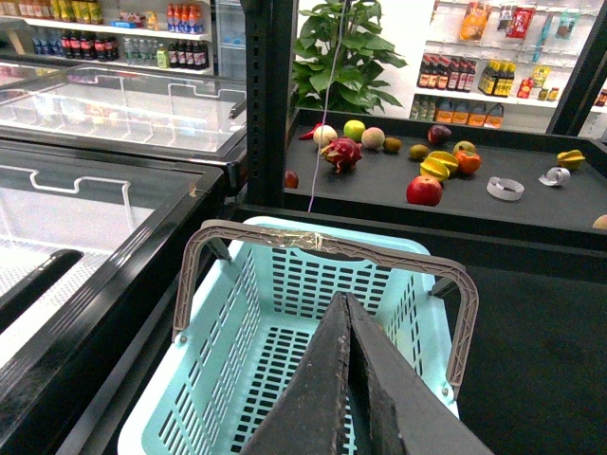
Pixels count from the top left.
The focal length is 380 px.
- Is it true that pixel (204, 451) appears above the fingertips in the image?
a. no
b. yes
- a
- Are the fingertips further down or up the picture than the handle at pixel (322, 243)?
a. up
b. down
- b
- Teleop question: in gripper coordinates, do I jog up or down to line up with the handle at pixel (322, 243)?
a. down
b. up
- a
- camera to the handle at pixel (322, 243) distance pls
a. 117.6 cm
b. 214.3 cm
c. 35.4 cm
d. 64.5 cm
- c
